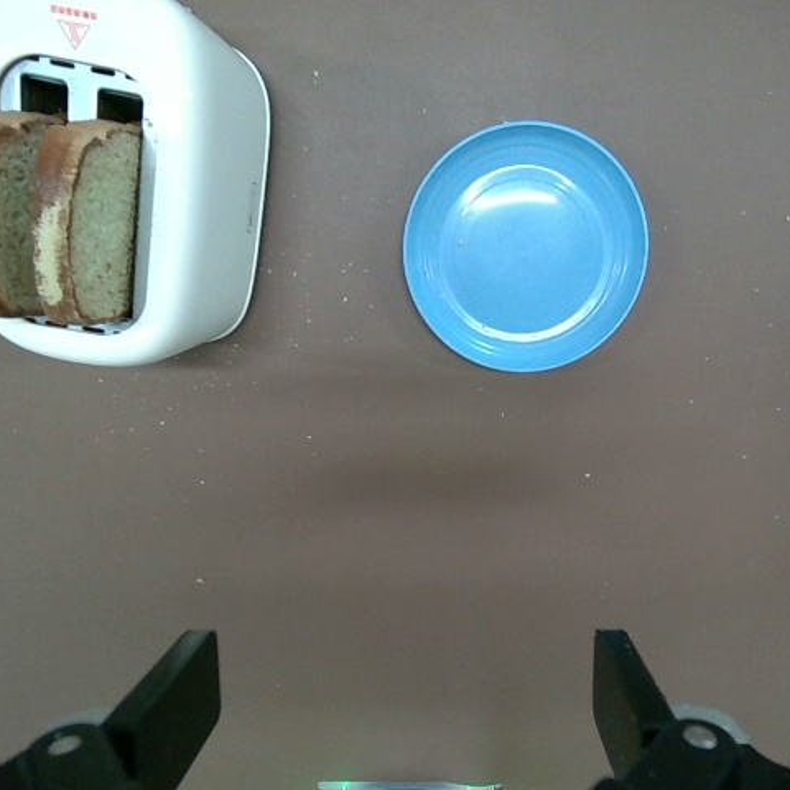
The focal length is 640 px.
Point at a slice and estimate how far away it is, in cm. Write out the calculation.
Position in the image: (86, 181)
Edges: (77, 323), (90, 121)
Apparent size = sqrt((90 - 77)^2 + (323 - 121)^2) = 202 px
True size: about 10.2 cm
Distance = focal length * true size / apparent size = 640 * 10.2 / 202 = 32.3 cm
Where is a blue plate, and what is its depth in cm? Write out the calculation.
Position in the image: (525, 246)
Edges: (525, 122), (525, 371)
Apparent size = 371 - 122 = 249 px
True size: about 19.6 cm
Distance = focal length * true size / apparent size = 640 * 19.6 / 249 = 50.4 cm
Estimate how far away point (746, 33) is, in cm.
50.1
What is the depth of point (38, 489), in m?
0.58
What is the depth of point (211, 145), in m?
0.39
